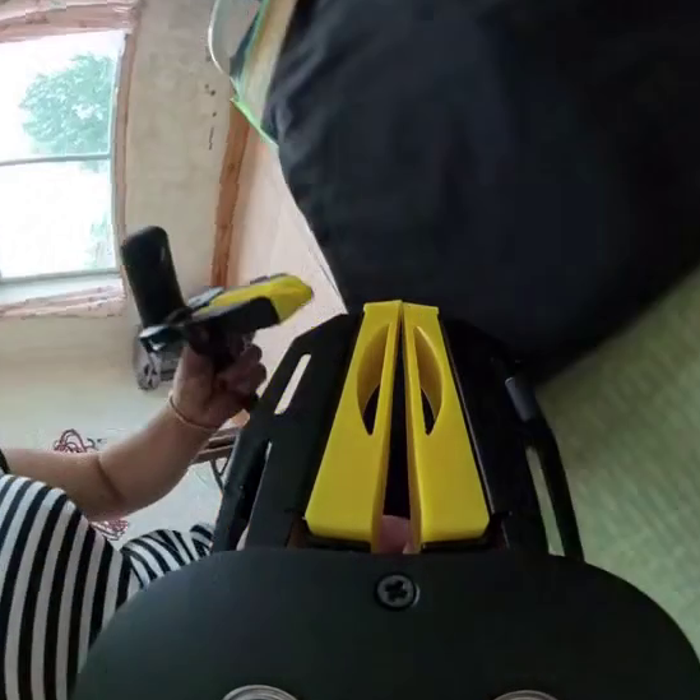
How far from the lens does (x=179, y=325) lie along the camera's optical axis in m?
0.282

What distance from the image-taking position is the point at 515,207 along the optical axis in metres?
0.128

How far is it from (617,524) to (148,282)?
370 millimetres

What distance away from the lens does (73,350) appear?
130.53 inches

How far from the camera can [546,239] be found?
12.1 cm

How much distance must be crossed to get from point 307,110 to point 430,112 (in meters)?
0.112

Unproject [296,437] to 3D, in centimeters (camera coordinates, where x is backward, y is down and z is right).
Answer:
(-7.8, 1.9, -1.2)

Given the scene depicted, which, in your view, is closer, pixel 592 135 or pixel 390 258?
pixel 592 135

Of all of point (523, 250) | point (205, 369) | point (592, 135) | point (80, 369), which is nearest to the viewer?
point (592, 135)

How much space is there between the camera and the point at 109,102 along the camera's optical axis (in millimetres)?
1928

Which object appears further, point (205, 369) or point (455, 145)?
point (205, 369)

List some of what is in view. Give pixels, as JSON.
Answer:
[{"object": "window", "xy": [23, 166]}]

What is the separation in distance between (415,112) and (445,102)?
0.020 m

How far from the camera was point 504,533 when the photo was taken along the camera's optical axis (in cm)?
5.8

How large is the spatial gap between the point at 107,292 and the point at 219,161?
1736 mm

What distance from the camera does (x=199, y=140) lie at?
236.4 centimetres

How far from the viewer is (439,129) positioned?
0.147 metres

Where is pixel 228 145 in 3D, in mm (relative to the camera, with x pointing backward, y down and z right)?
(-2491, -1580, -1003)
